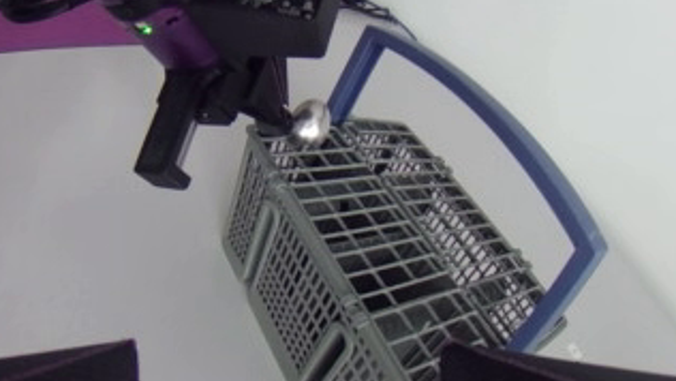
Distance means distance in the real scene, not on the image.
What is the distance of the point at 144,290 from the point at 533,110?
0.703 meters

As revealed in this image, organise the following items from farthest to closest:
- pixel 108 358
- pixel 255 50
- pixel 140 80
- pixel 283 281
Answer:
pixel 140 80
pixel 283 281
pixel 255 50
pixel 108 358

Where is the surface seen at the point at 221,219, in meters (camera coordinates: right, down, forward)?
(-0.104, 0.025, 0.424)

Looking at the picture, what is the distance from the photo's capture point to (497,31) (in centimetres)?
84.2

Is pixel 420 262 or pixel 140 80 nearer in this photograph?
pixel 420 262

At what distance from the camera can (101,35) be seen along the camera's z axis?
0.605 metres

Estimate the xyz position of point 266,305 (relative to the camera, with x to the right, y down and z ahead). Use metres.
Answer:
(-0.051, 0.081, 0.337)

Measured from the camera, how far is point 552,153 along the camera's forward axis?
772 mm

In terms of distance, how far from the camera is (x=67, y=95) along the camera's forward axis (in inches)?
19.05

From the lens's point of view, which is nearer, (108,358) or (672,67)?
(108,358)

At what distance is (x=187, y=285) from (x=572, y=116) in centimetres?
65.8

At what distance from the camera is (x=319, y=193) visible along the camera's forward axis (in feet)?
0.992

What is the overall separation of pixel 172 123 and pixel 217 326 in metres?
0.179

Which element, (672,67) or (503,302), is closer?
(503,302)

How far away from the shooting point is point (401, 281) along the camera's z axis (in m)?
0.275

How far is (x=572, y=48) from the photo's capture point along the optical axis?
71.5 centimetres

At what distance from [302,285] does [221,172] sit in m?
0.215

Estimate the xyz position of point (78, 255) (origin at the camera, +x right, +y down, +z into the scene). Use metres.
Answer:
(-0.203, 0.049, 0.339)

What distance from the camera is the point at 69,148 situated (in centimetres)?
42.3

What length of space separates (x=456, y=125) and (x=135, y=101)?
475 mm

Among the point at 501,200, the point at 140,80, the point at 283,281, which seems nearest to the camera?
the point at 283,281

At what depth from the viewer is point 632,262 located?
0.648 meters

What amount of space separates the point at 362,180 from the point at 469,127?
0.482 m
